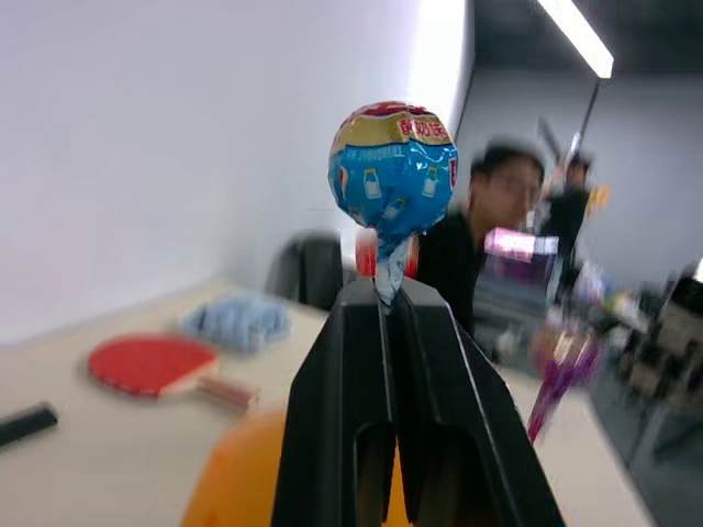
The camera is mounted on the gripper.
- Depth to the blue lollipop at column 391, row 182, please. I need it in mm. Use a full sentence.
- The estimated depth of the blue lollipop at column 391, row 182 from the camera is 85 millimetres.
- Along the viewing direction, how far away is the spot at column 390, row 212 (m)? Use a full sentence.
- The range from the camera to the spot at column 390, row 212 is 0.087 metres.
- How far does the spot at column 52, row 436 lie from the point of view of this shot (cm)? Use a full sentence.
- Relative to the camera, the spot at column 52, row 436 sits at a depth of 39.5 centimetres.
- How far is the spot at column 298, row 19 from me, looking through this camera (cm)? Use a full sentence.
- From the lens, the spot at column 298, row 19 is about 83.4 centimetres away.
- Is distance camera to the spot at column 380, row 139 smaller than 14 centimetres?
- yep
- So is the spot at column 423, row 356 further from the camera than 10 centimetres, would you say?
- nope
